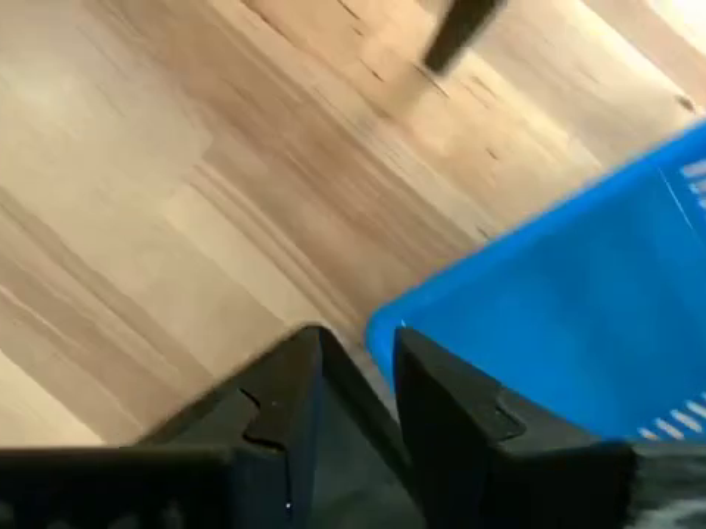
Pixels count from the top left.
How much extra distance from the camera does the spot at pixel (112, 385) have compared with the spot at pixel (428, 440)? Give it in centimeters. Return JSON. -> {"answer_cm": 10.7}
depth of the blue basket at (602, 279)
Give it in centimeters. Return JSON. -> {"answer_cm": 19.9}
Guess how far the spot at pixel (284, 384) is from the lens. Give it in centimeters. Return JSON. -> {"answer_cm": 7.5}
